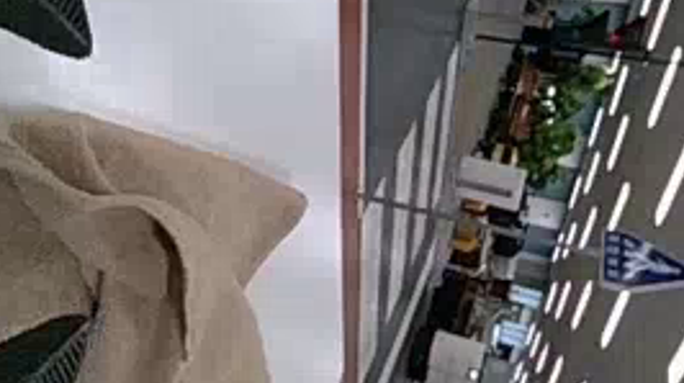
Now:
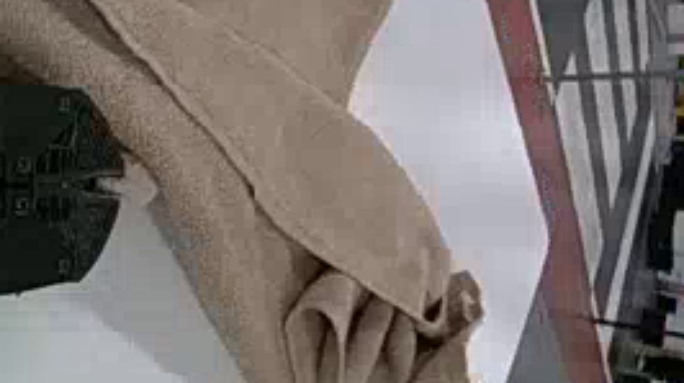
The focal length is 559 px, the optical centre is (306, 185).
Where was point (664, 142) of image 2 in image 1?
[439, 267]
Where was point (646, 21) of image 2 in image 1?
[443, 168]
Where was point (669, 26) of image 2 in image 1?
[460, 173]
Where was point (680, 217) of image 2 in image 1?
[439, 336]
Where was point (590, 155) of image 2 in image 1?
[380, 267]
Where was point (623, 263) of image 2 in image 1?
[388, 370]
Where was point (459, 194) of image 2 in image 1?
[282, 339]
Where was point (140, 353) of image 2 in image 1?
out of view
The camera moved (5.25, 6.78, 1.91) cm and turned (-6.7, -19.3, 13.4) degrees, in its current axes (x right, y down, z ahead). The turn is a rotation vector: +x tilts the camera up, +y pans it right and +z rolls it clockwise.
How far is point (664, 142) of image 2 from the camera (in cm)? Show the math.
Match in image 1: (439, 267)
Lens distortion: small
Corrected for the turn = (439, 267) rotated by (6.7, 19.3, -13.4) degrees = (672, 146)
Disparity in x = 672 - 664 = 8 px, too small to triangulate
Depth ~ 755.7 cm
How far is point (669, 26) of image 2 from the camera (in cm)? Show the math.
Match in image 1: (460, 173)
Lens distortion: small
Corrected for the turn = (460, 173) rotated by (6.7, 19.3, -13.4) degrees = (678, 32)
Disparity in x = 678 - 669 = 9 px, too small to triangulate
Depth ~ 647.7 cm
